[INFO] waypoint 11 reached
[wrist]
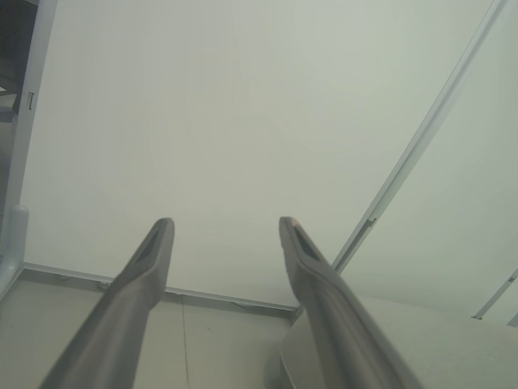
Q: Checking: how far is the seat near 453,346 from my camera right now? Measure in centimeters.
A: about 60.6 centimeters
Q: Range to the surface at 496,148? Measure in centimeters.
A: about 94.5 centimeters
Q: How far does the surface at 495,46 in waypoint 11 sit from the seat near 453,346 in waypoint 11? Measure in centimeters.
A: about 81.0 centimeters
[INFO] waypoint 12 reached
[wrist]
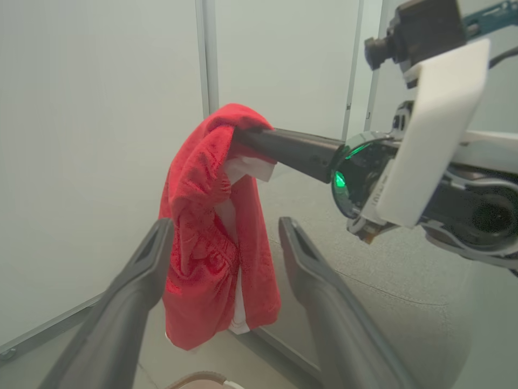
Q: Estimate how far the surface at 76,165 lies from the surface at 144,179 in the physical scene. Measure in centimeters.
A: about 18.3 centimeters
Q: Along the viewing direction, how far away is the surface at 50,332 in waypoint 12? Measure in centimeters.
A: about 65.3 centimeters
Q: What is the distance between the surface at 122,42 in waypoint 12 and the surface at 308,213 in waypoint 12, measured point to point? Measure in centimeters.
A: about 57.5 centimeters
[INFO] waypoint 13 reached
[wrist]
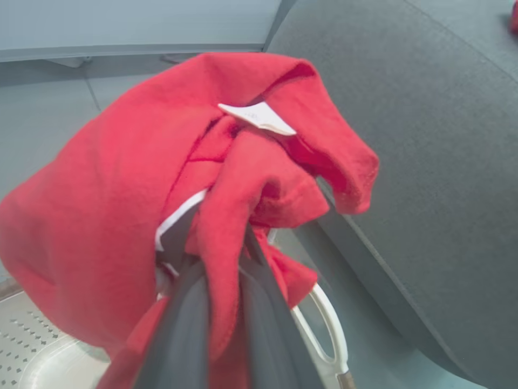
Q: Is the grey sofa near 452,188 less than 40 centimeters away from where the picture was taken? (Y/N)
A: Y
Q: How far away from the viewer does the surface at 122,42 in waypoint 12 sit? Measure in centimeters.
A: about 57.1 centimeters
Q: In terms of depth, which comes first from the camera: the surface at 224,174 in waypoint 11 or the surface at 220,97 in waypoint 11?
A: the surface at 220,97 in waypoint 11
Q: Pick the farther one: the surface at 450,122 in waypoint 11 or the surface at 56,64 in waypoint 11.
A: the surface at 450,122 in waypoint 11
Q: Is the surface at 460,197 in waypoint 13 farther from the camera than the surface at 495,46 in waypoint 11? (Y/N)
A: N
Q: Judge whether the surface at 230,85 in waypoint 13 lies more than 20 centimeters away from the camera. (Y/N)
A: N
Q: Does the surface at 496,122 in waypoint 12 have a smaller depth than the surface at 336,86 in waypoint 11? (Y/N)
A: N
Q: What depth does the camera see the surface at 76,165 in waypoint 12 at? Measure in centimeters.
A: about 57.3 centimeters
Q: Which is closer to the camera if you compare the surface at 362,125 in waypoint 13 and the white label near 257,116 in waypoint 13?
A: the white label near 257,116 in waypoint 13
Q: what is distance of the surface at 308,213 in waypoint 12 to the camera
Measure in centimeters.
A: about 56.9 centimeters
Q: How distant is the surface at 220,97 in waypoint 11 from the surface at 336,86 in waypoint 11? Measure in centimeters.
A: about 29.1 centimeters
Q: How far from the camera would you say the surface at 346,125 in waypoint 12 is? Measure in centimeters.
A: about 164.7 centimeters
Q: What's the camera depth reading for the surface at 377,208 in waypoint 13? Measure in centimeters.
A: about 32.3 centimeters
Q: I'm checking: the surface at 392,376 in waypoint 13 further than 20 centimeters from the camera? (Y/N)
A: Y
